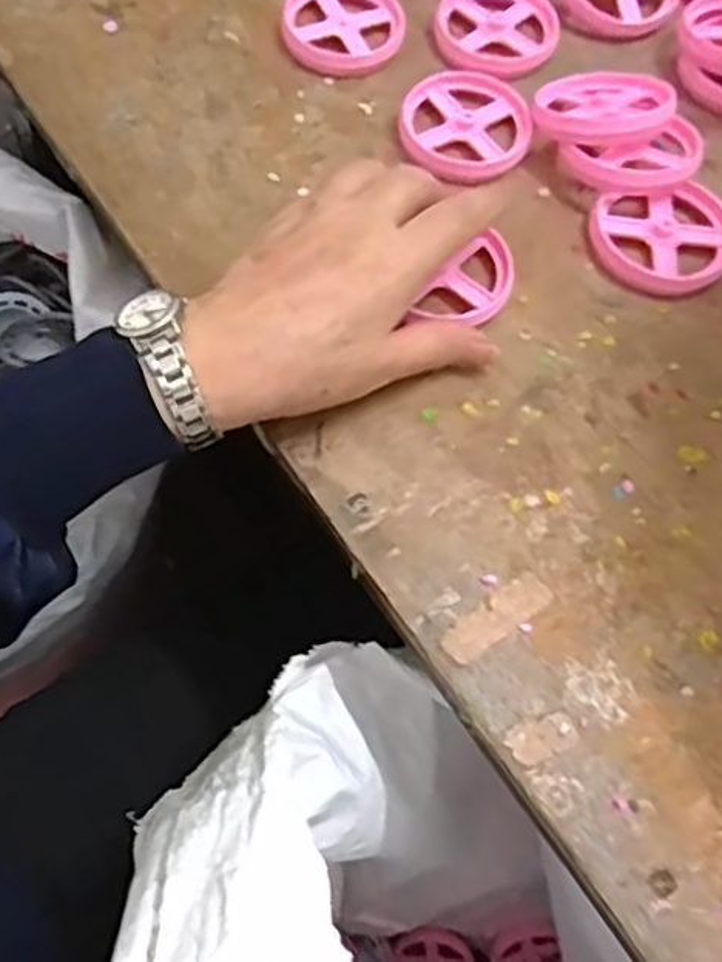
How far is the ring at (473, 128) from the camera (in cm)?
43.2
